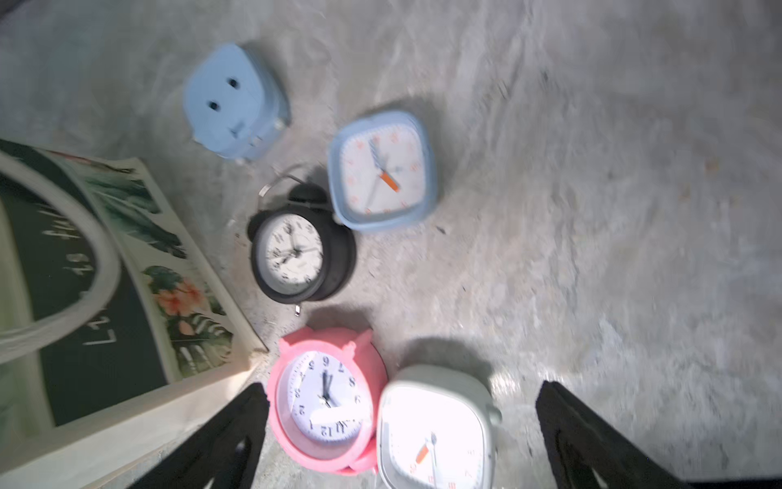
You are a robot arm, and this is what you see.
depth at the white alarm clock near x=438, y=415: 0.209 metres.
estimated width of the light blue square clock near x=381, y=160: 0.098 metres.
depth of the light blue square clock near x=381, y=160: 0.254 metres.
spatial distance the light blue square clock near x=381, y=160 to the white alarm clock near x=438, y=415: 0.204 metres.
